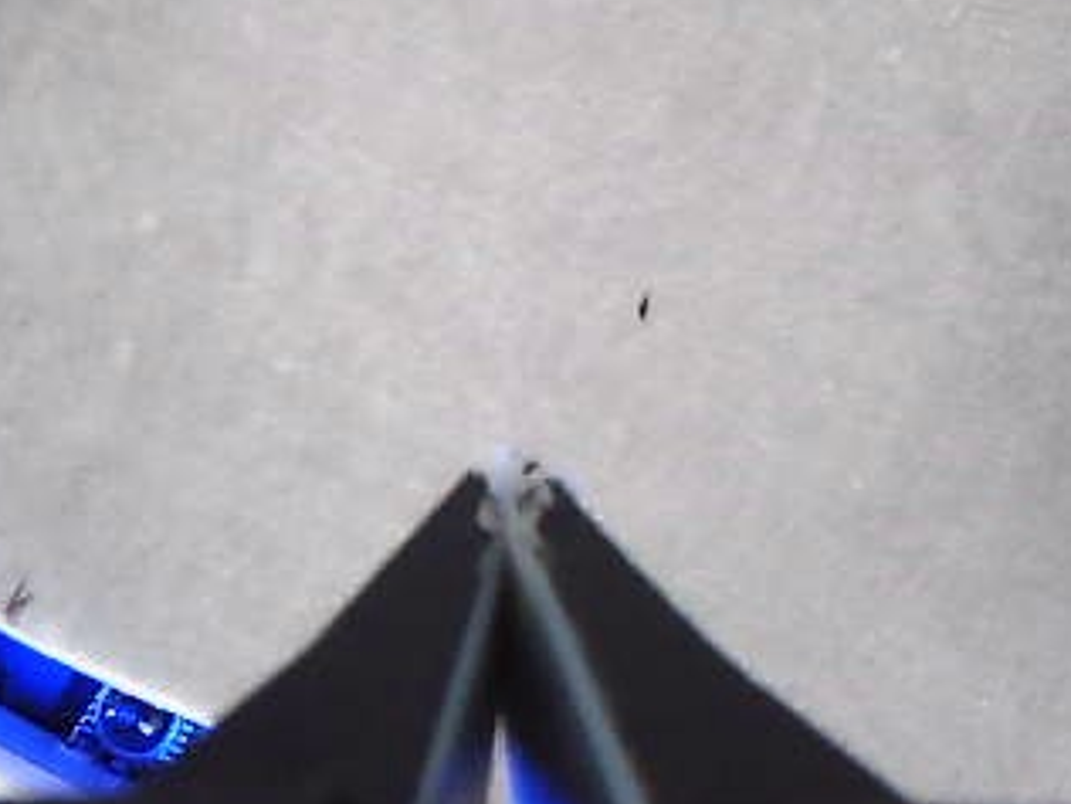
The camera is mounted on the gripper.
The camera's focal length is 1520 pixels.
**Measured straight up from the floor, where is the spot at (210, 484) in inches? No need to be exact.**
About 0 inches.

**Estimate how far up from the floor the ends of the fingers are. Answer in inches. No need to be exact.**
About 9 inches.

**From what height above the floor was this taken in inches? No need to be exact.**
About 14 inches.

